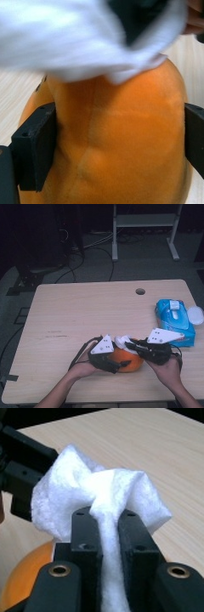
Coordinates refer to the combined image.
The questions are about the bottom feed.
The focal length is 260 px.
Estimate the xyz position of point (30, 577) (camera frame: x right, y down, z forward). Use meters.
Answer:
(-0.031, 0.030, 0.114)

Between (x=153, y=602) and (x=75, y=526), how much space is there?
32 mm

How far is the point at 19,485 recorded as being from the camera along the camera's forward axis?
0.499 feet

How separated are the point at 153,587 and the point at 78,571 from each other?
2.2cm

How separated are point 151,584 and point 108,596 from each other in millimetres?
14

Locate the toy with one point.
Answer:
[28,576]

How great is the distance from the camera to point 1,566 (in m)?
0.26

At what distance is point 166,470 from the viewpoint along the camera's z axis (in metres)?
0.42

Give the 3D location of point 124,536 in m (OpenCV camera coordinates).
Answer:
(0.007, 0.008, 0.085)

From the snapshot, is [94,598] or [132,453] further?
[132,453]

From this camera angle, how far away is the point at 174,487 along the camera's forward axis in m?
0.38

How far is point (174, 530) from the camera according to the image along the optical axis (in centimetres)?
31.6

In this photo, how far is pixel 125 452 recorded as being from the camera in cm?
45.9

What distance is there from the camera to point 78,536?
80mm

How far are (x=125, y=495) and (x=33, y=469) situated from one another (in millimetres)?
87

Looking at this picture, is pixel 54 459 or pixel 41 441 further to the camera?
pixel 41 441

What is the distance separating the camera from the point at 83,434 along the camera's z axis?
1.673 ft

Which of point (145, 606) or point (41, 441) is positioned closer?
point (145, 606)

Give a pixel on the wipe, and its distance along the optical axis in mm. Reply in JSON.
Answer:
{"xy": [92, 487], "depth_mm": 96}
